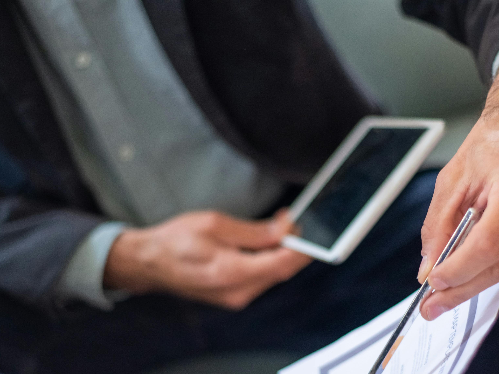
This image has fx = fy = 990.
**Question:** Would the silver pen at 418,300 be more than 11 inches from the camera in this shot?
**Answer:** yes

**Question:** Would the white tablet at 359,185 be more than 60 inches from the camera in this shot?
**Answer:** no

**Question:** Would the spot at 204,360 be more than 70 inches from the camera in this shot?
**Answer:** no

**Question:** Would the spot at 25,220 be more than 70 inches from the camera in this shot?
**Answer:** no

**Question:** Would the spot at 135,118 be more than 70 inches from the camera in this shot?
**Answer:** no

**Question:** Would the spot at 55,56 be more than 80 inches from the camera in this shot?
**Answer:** no

